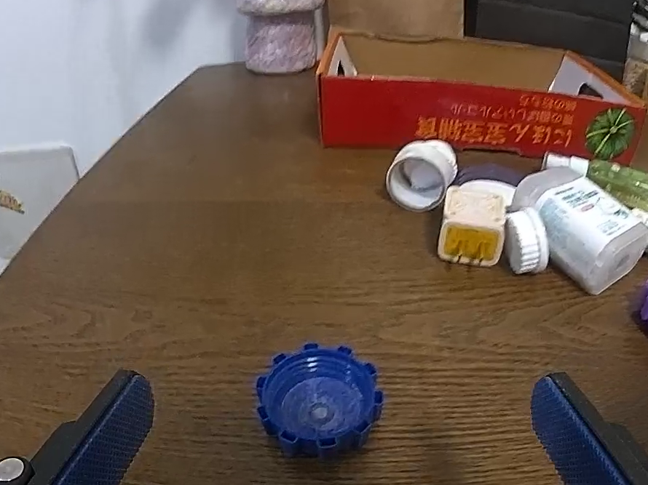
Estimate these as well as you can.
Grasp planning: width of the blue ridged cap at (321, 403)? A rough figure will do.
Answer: around 0.05 m
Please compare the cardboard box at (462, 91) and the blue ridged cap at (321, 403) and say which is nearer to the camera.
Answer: the blue ridged cap
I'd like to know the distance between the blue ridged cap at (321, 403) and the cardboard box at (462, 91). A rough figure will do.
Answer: around 0.29 m
